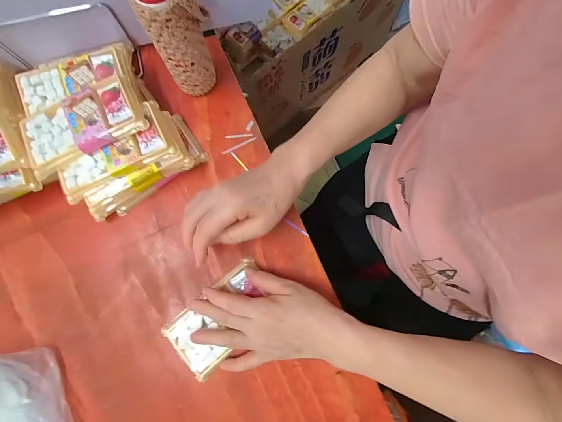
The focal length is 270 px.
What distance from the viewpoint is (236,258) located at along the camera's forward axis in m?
0.354

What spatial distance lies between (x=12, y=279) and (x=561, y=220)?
0.547m

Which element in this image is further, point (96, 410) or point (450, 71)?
point (96, 410)

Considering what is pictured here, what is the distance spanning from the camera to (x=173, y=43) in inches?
11.36

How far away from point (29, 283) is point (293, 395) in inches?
14.02

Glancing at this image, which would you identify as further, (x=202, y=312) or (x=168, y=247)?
(x=168, y=247)

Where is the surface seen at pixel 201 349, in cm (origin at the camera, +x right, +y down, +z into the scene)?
(-9.7, 16.8, 32.4)

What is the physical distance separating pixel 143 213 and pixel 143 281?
3.49 inches

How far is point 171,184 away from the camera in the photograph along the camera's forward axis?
1.177 feet

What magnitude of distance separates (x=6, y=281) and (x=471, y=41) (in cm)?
55.3

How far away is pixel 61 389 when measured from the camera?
0.313 metres

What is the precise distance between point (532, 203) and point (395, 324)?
1.384 feet

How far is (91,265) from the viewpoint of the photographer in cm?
34.7

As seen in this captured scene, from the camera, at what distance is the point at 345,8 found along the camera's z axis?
54.0cm

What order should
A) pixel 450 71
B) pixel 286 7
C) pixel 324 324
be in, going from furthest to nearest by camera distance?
1. pixel 286 7
2. pixel 324 324
3. pixel 450 71

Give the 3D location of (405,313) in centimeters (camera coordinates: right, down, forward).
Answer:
(25.0, 20.5, 53.7)

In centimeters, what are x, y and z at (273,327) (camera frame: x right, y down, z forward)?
(-0.8, 12.3, 28.3)

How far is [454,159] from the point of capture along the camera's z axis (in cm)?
23.9

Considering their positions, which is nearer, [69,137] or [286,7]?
[69,137]

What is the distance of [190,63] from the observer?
32.2 centimetres

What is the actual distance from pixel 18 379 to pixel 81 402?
0.071 m

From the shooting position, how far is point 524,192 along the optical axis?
182 millimetres

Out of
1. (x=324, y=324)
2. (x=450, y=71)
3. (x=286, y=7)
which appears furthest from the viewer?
(x=286, y=7)
